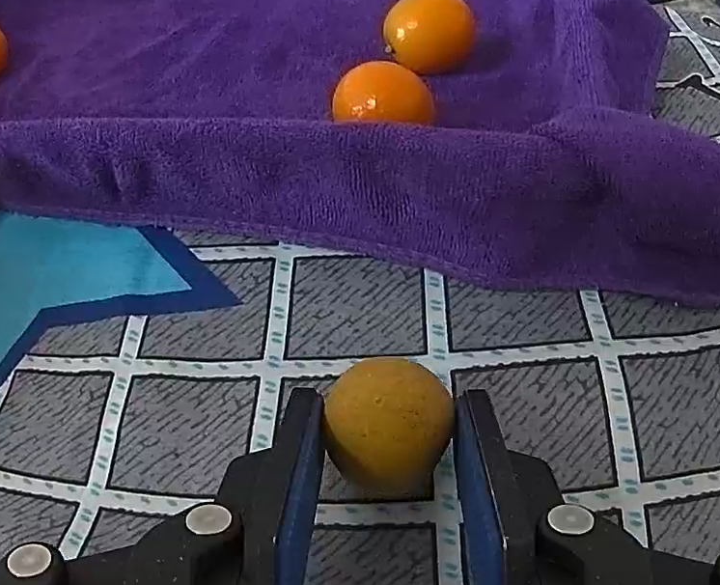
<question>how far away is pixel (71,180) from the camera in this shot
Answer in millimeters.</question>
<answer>It's 178 millimeters away.</answer>
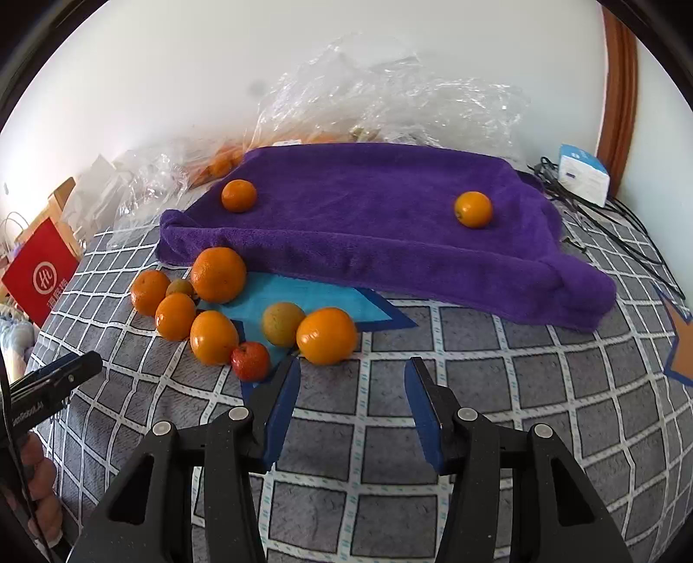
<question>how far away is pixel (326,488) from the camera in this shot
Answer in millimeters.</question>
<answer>It's 101 millimeters away.</answer>
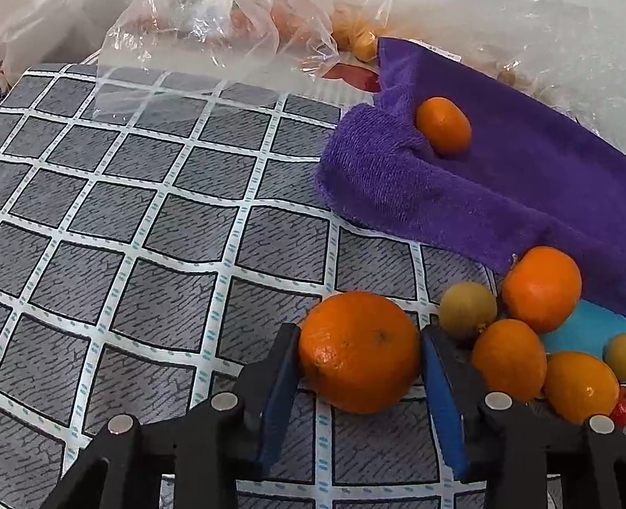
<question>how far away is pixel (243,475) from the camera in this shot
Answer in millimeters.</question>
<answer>It's 67 millimeters away.</answer>
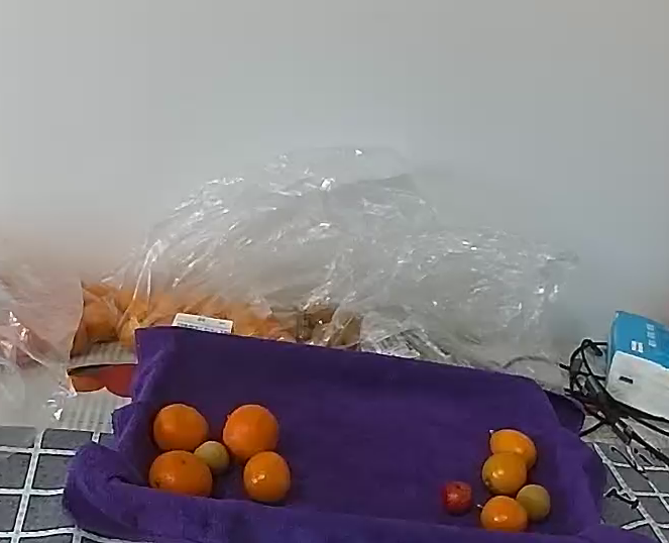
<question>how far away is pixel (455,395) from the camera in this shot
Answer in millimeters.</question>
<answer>It's 537 millimeters away.</answer>
